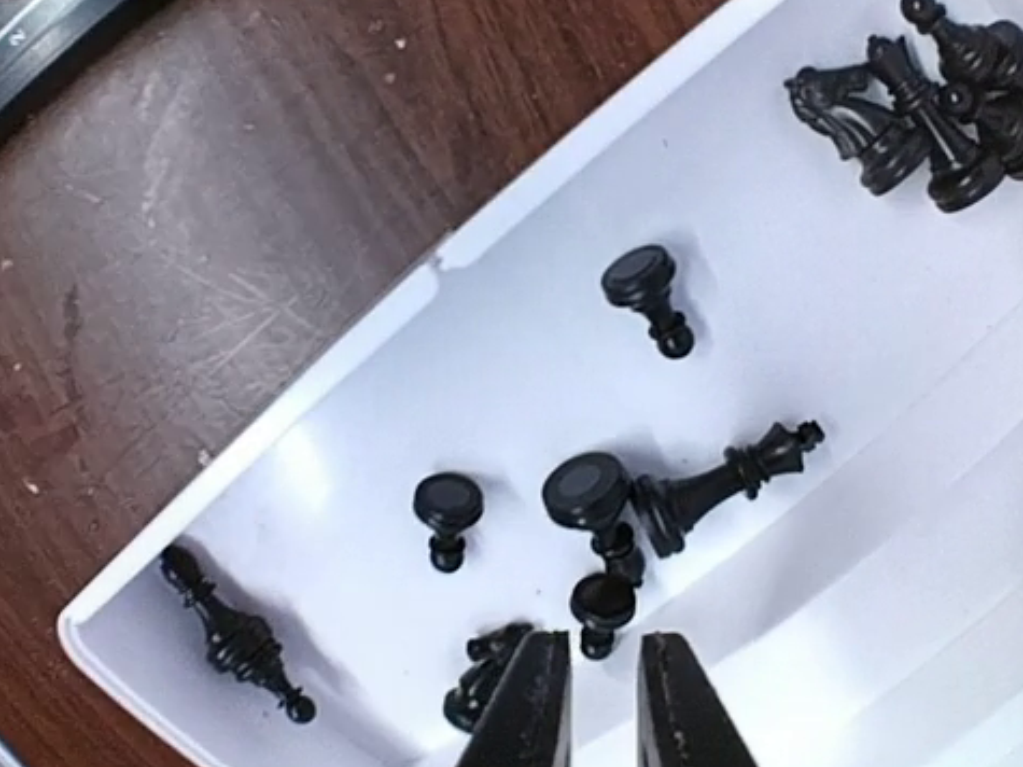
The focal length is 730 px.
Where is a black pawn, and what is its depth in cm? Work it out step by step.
Location: (636, 283)
Edges: (633, 251), (655, 341)
Size in the image = sqrt((655 - 633)^2 + (341 - 251)^2) = 93 px
Physical size ≈ 2.0 cm
Depth = focal length * physical size / size in the image = 730 * 2.0 / 93 = 15.7 cm
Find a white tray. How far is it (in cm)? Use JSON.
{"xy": [1009, 574], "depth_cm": 17.9}
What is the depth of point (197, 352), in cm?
15.6
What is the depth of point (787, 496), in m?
0.169
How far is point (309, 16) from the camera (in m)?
0.144
